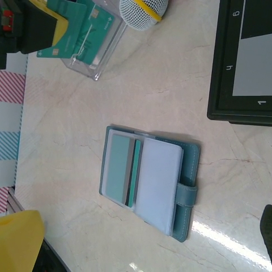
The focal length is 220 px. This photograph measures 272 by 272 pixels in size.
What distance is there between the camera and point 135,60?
11.80 inches

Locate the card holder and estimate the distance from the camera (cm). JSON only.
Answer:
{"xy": [149, 181], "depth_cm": 25.3}

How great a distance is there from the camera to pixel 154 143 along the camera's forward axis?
250mm

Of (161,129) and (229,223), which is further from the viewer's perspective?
(161,129)

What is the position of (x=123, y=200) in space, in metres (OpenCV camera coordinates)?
(-0.015, 0.083, 0.288)

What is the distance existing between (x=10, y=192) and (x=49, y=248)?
312 millimetres

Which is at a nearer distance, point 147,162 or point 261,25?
point 261,25

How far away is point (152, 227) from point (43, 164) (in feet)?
1.139

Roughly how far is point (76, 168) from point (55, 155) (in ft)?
0.305

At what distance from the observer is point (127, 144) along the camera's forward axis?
0.287 metres

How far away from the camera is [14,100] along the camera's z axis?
679mm

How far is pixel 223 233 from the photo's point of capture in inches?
7.88

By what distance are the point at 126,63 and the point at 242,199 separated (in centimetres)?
22.7

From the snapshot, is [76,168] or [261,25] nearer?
[261,25]

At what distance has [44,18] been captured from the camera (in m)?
0.256

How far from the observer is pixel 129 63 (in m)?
0.309

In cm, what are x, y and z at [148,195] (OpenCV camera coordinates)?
(1.5, 6.8, 25.4)

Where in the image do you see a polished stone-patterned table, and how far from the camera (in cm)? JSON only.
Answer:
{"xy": [254, 164], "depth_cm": 18.2}

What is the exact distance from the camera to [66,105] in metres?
0.443
